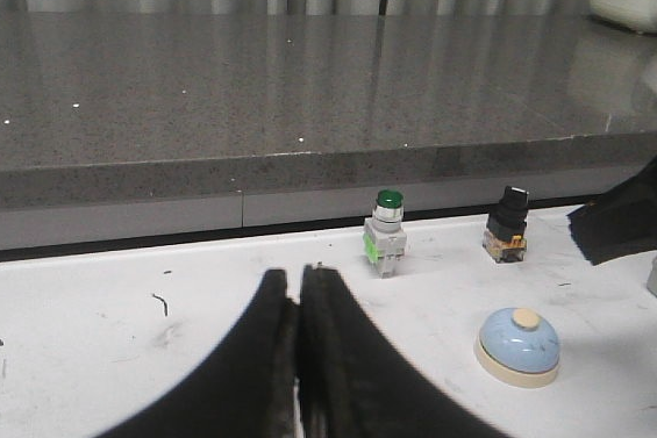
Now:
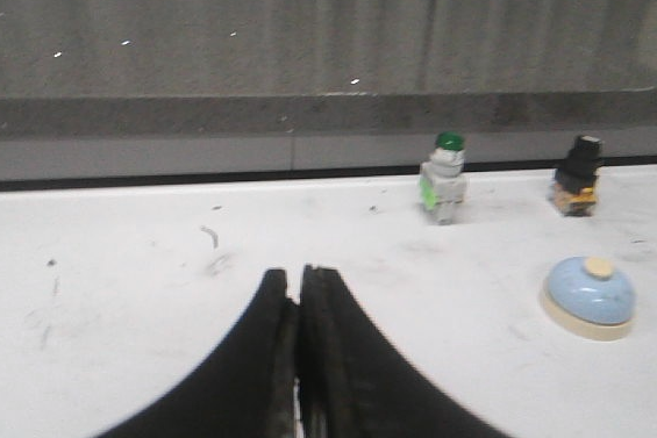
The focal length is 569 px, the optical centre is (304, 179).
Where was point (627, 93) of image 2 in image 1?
[551, 143]
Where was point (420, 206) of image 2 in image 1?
[364, 259]
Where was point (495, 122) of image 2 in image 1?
[433, 174]
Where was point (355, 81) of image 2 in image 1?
[301, 140]
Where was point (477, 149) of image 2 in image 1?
[417, 198]
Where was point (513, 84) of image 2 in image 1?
[447, 138]
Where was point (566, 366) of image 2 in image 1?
[498, 416]
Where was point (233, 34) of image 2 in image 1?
[183, 91]
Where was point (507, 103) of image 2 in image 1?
[442, 157]
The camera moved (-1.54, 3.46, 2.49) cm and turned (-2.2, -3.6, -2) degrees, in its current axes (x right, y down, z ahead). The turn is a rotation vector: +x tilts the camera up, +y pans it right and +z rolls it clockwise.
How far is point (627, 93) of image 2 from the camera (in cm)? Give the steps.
Match in image 1: (551, 143)
Lens distortion: small
Without the rotation = (551, 143) rotated by (2.2, 3.6, 2) degrees = (597, 129)
Shift in y = 129 - 93 = 36 px
Pixels from centre = 129 - 179 = -50 px
Depth = (focal length * move down - pixels from centre * move ahead) / shift = (569 * 3.46 - (-50) * 2.49) / 36 = (1968.74 - (-124.5)) / 36 = 2093.24 / 36 = 58.1 cm
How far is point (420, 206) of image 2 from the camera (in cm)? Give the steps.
Match in image 1: (364, 259)
Lens distortion: small
Without the rotation = (364, 259) rotated by (2.2, 3.6, 2) degrees = (398, 240)
Shift in y = 240 - 206 = 34 px
Pixels from centre = 240 - 179 = 61 px
Depth = (focal length * move down - pixels from centre * move ahead) / shift = (569 * 3.46 - 61 * 2.49) / 34 = (1968.74 - 151.89) / 34 = 1816.85 / 34 = 53.4 cm
